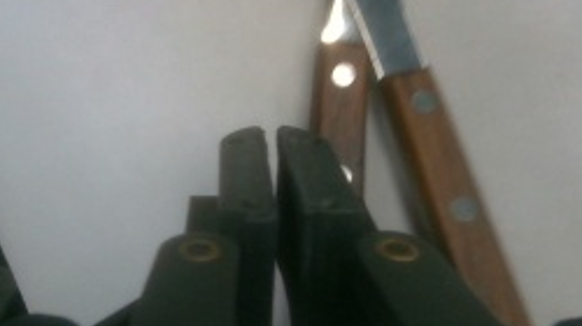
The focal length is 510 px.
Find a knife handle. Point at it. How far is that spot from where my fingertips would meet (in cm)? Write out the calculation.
Where the fingertips would meet: at (265, 162), depth: about 11.2 cm
Knife handle: at (459, 224), depth: about 9.5 cm
Ahead = object depth - fingertip depth = 9.5 - 11.2 = -1.7 cm
Right of the fingertips: about 3.5 cm
Down from the fingertips: about 1.1 cm
Total distance = sqrt(ahead^2 + right^2 + down^2) = sqrt((-1.7)^2 + 3.5^2 + 1.1^2) = 4.0 cm
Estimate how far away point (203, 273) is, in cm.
6.3
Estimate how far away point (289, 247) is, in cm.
8.1
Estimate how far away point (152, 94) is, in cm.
13.9
